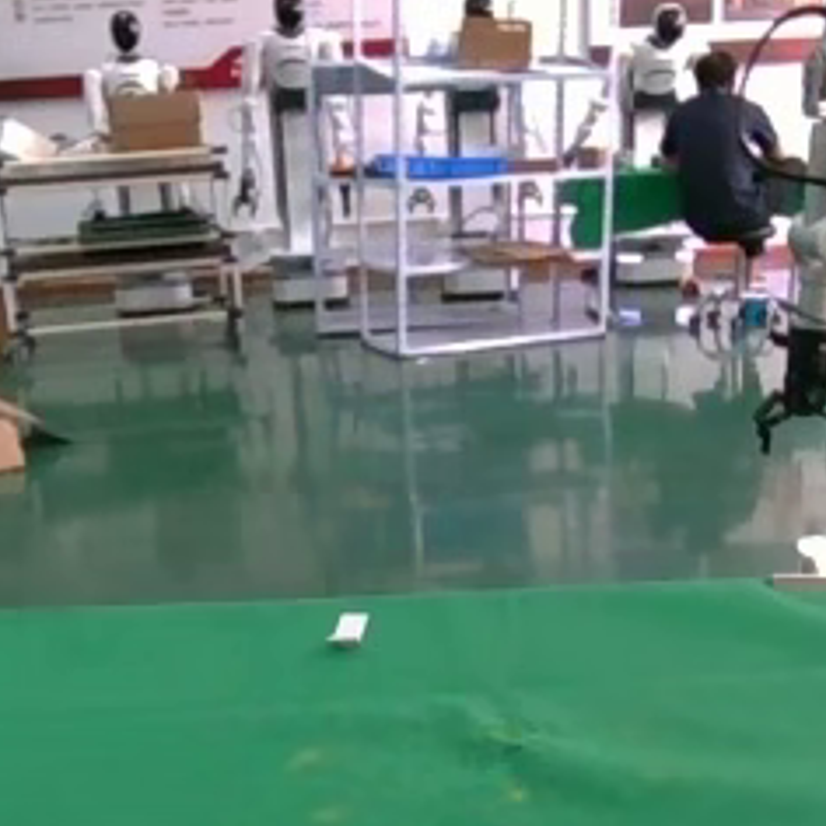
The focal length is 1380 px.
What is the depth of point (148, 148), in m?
5.448
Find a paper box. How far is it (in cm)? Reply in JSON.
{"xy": [148, 117], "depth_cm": 543.0}
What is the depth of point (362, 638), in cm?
92.1
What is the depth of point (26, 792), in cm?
74.0
